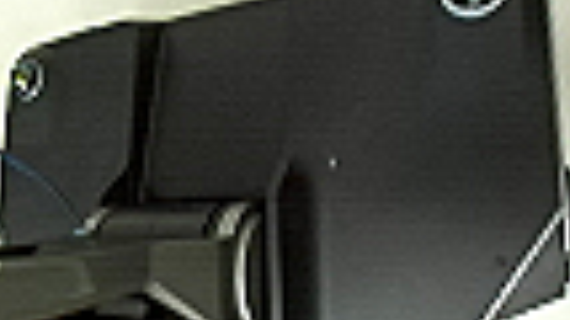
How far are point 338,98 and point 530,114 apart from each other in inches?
6.08

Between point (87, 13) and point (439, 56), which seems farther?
point (87, 13)

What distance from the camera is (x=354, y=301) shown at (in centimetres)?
42.2

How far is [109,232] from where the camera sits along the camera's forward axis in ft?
1.40

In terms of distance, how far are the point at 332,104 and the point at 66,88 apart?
0.36 meters

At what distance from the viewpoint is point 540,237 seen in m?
0.39

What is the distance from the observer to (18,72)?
2.027ft

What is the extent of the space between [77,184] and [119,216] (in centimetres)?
16.1

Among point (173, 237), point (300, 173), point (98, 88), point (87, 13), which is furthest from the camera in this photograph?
point (87, 13)

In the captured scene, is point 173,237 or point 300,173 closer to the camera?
point 173,237

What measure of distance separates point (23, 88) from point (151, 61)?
18.4cm

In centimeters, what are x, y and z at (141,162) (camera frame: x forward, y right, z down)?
(55.8, -17.1, 0.3)

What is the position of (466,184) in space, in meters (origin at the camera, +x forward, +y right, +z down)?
(0.421, 0.149, 0.021)

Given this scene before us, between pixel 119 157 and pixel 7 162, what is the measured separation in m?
0.19

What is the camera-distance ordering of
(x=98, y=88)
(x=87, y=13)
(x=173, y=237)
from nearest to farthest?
(x=173, y=237)
(x=98, y=88)
(x=87, y=13)

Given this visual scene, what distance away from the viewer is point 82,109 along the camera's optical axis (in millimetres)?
584

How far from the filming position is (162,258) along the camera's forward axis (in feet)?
1.10

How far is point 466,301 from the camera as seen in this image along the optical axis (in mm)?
403

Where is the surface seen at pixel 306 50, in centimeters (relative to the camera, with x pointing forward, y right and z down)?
(47.6, 1.9, -10.5)

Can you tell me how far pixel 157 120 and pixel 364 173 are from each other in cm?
27.3

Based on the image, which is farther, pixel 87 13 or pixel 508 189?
pixel 87 13

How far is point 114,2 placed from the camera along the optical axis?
2.977 feet

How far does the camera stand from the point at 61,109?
59.8cm
